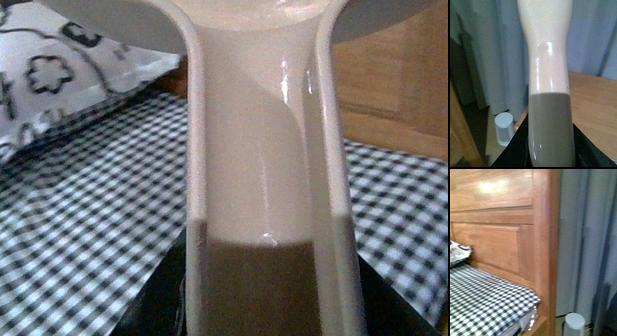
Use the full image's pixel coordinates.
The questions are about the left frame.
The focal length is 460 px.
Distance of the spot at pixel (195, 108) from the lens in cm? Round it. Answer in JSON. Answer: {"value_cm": 9}
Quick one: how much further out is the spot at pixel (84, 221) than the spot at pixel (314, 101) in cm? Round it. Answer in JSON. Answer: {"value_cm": 45}
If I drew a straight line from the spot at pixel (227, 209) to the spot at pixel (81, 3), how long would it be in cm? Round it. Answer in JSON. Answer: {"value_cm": 6}
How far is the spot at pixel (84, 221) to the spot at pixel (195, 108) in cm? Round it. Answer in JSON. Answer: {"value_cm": 48}
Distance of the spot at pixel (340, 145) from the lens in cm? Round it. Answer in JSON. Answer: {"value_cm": 8}
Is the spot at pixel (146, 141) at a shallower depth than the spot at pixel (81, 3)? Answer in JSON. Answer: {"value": false}
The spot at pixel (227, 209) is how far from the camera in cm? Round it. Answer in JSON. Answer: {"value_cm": 9}
